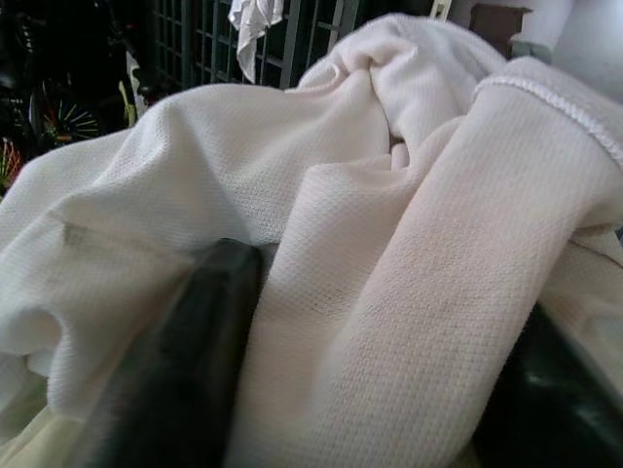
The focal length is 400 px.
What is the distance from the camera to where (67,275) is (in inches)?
2.88

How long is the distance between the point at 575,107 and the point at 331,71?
9.5 centimetres

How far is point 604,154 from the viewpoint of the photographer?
65mm

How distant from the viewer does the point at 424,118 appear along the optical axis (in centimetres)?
10.3

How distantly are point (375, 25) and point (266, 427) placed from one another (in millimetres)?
145

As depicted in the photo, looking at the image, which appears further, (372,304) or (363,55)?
(363,55)

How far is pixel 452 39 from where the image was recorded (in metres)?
0.131

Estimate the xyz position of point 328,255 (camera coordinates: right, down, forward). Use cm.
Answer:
(0.4, 0.5, 7.6)

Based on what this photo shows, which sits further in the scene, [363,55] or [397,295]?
[363,55]

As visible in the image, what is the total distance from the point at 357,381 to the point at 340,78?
0.112 meters

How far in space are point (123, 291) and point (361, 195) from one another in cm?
5.1

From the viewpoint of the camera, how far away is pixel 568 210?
63 millimetres

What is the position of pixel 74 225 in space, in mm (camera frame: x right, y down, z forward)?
(-48, 0, 80)

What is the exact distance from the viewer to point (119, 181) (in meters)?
0.087

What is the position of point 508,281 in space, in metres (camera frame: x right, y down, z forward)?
(0.030, 0.008, 0.060)

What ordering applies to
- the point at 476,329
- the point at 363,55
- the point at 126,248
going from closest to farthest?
the point at 476,329
the point at 126,248
the point at 363,55

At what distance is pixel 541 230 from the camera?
62 mm

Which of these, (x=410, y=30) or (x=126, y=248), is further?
(x=410, y=30)

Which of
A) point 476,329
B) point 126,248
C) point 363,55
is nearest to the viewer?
point 476,329

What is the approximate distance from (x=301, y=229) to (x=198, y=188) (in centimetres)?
3.0

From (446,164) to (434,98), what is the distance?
0.043m

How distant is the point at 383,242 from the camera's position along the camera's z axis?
0.078m

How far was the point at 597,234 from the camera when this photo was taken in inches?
2.76
